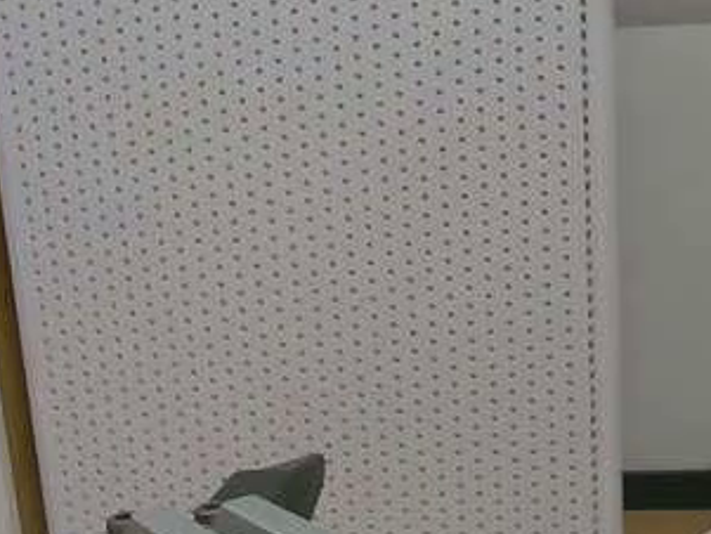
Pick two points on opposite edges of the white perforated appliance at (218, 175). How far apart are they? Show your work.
Physical span ~ 53.0 cm
Opposite edges: (3, 181), (607, 166)
Span in pixels = sqrt((607 - 3)**2 + (181 - 166)**2) = 604 px
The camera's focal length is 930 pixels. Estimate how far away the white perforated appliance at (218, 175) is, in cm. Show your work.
Depth = focal length * physical span / span in pixels = 930 * 53.0 / 604 = 81.6 cm
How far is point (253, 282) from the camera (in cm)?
81.7
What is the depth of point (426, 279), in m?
0.805
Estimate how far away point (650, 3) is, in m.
1.221
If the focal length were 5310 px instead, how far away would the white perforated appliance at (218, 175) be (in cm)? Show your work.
Depth = focal length * physical span / span in pixels = 5310 * 53.0 / 604 = 465.9 cm
